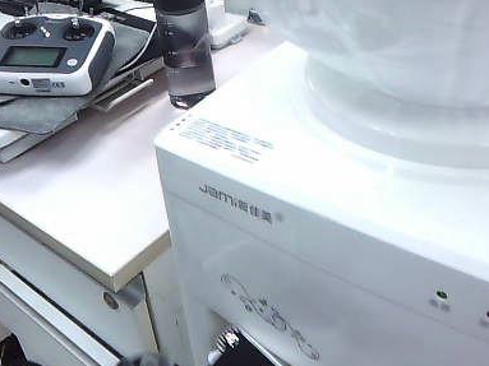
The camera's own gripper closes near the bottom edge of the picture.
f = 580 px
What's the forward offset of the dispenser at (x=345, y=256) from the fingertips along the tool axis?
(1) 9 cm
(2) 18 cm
(2)

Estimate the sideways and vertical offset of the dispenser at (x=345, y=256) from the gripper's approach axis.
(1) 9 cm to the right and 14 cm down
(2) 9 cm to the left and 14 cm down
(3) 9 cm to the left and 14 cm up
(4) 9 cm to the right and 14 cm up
(1)

